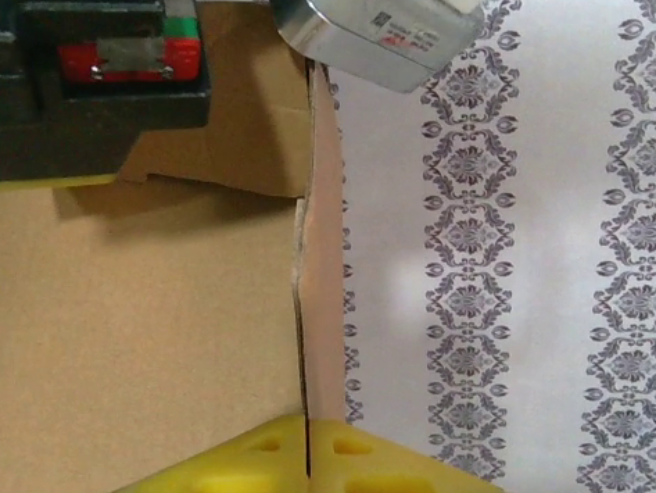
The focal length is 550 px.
[request] Of the two, the black block at pixel (11, 40) and the paper box at pixel (67, 320), which one is farther back?
[reply] paper box
[request] Tell me the distance between the spot at (350, 304) and the paper box at pixel (67, 320). Report lengths in cm.
[reply] 35.0
[request] Between the black block at pixel (11, 40) and the silver plate at pixel (391, 29), how far is it? Report lengths in cm.
[reply] 6.9
